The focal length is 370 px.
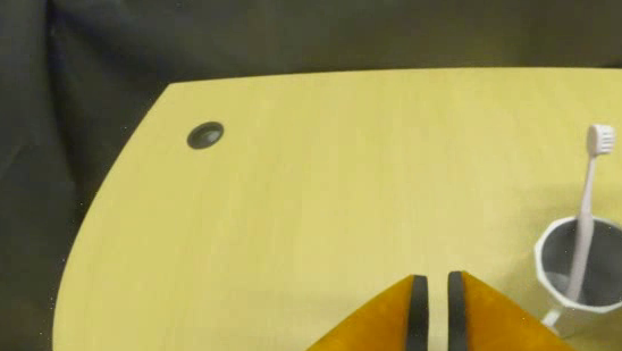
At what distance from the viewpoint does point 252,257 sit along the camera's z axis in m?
0.371

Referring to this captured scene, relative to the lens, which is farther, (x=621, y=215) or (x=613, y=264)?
(x=621, y=215)

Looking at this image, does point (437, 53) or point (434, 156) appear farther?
point (437, 53)

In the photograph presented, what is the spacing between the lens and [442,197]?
1.231 feet

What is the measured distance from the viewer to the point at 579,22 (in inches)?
17.54

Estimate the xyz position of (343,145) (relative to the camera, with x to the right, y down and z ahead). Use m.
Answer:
(0.042, -0.043, 0.469)

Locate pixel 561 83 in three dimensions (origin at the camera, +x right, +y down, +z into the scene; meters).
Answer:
(0.407, -0.169, 0.476)

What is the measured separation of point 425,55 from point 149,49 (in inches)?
24.65

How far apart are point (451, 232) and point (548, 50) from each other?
1.503 feet

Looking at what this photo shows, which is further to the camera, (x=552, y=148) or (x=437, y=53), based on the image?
(x=437, y=53)

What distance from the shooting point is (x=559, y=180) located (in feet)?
1.154

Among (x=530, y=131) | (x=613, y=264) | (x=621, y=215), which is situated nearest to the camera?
(x=613, y=264)

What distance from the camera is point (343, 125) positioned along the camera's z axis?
0.503 meters

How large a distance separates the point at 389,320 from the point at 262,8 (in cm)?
64.0

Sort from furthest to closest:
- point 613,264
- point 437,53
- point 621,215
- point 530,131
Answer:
1. point 437,53
2. point 530,131
3. point 621,215
4. point 613,264

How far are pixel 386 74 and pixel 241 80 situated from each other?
0.274 metres

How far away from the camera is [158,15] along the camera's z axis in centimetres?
67.3

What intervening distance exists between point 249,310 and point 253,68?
552mm

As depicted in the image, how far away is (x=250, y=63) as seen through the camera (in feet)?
2.324

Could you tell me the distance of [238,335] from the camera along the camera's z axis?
12.24 inches

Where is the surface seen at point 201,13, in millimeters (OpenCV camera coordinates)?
(-245, -346, 645)

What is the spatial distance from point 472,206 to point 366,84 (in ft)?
1.021

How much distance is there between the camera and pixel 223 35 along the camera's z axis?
0.673m
